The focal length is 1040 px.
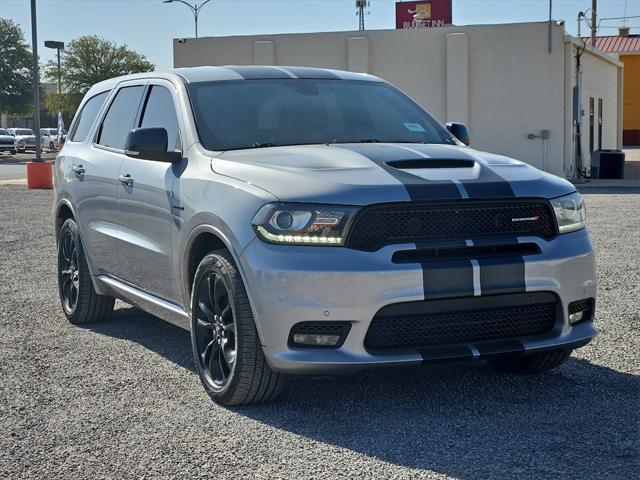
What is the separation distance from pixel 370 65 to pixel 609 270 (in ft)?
77.2

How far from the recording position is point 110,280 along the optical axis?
7027 mm

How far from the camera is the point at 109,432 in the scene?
4.84 meters

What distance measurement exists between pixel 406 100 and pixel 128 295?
2.23 metres

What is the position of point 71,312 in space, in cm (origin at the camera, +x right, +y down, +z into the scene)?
(-185, 54, 772)

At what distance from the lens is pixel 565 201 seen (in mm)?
5234

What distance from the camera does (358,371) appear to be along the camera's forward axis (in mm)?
4812

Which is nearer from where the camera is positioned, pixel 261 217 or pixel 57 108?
pixel 261 217

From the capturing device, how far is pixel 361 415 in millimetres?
5035

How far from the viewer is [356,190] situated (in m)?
4.79

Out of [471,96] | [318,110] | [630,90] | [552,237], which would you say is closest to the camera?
[552,237]

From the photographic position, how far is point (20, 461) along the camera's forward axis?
4.45 meters

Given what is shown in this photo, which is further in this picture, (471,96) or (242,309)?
(471,96)

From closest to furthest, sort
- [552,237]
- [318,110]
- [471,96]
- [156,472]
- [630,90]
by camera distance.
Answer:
1. [156,472]
2. [552,237]
3. [318,110]
4. [471,96]
5. [630,90]

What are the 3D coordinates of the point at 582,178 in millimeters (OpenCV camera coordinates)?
(7678, -1799, 30312)

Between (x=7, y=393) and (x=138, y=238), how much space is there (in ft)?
4.18

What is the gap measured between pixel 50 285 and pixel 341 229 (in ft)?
18.7

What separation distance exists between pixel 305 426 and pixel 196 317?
98 cm

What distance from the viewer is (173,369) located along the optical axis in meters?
6.14

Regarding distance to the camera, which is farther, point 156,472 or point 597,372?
point 597,372

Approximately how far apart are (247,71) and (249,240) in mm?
2018

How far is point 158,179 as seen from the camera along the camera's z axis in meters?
6.07

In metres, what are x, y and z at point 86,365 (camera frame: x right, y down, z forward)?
(-1.42, 0.77, 6.32)
